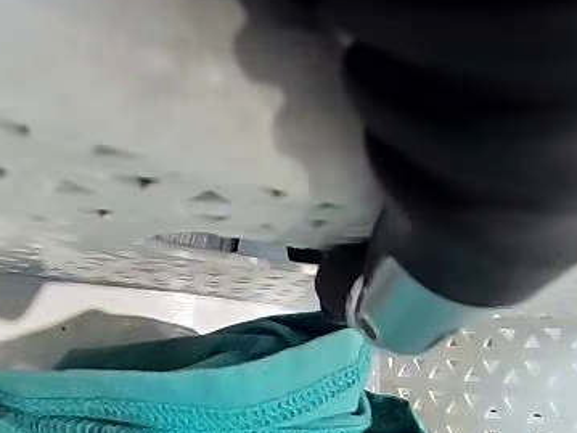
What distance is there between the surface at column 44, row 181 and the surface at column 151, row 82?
Straight line: 2.8cm.
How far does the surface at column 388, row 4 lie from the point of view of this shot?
It's about 4.8cm away.
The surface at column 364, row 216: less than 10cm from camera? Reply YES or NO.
YES.
